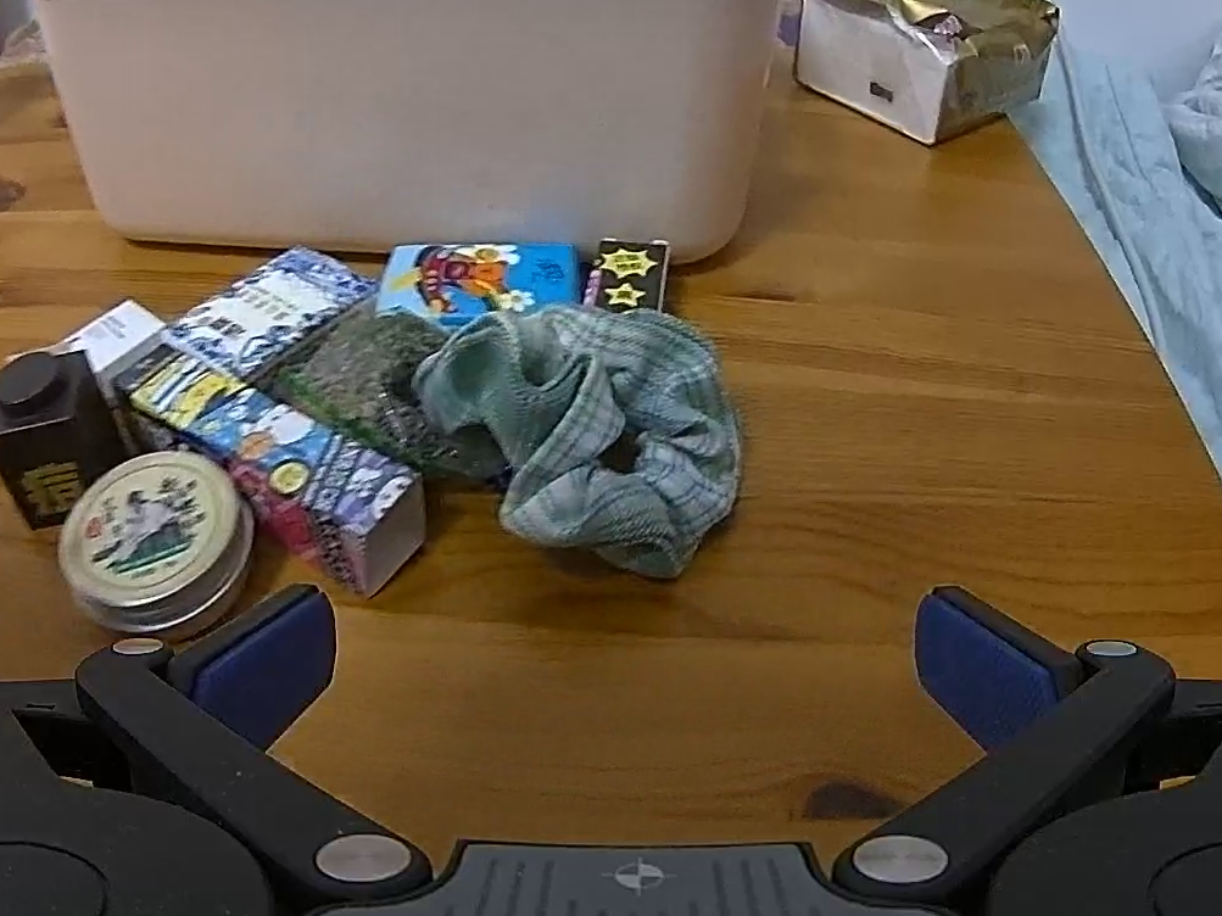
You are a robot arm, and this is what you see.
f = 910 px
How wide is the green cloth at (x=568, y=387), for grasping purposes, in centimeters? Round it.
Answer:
It measures about 9 cm.
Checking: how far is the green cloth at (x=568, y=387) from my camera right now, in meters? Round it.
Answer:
Approximately 0.22 m.
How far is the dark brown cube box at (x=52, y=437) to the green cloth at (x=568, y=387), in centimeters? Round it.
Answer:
15 cm or so.
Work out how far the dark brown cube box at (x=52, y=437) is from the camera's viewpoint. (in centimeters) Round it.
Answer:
Approximately 22 cm.
